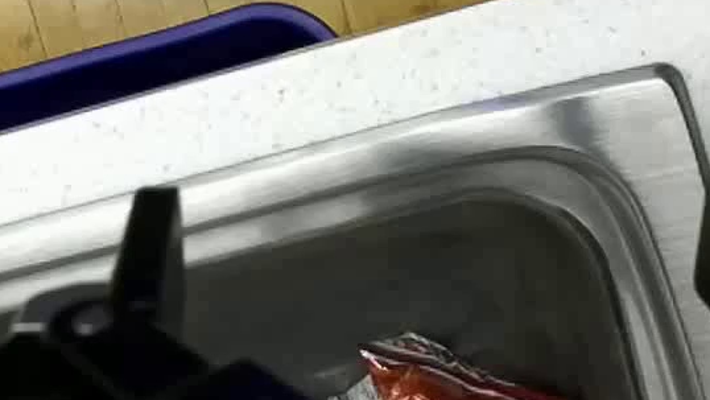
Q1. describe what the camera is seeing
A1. A wrist-camera view looks down at a metal sink set in a speckled white counter, with a shiny red packet in the basin and a dark gripper part in front.

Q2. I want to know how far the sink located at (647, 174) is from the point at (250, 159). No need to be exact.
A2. Approximately 17cm

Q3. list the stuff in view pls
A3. A metal sink, a shiny red packet, a speckled white counter, a dark blue-purple object with a rounded corner, a wood-look surface and black gripper parts.

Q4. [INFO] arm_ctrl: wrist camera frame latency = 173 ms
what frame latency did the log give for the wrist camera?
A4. The log gives a wrist camera frame latency of 173 ms.

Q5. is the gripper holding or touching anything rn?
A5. nothing that I can see

